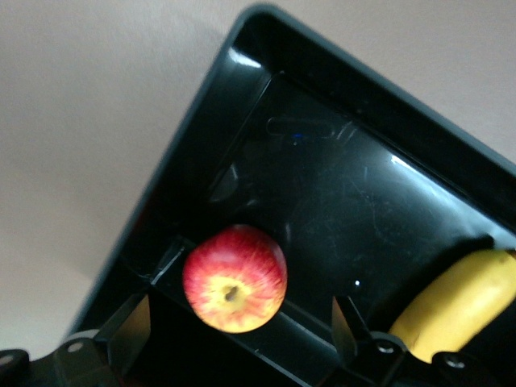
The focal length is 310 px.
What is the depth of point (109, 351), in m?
0.114
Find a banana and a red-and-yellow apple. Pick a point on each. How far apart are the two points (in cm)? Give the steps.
Banana: pixel (460, 301), depth ≈ 21.6 cm
Red-and-yellow apple: pixel (235, 279), depth ≈ 20.3 cm
Gap across the image ≈ 15.7 cm
Depth gap = 21.6 − 20.3 = 1.3 cm
Total distance = √(gap across the image² + depth gap²) = √(15.7² + 1.3²) = 15.8 cm
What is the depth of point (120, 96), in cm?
25.8
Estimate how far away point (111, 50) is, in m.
0.251
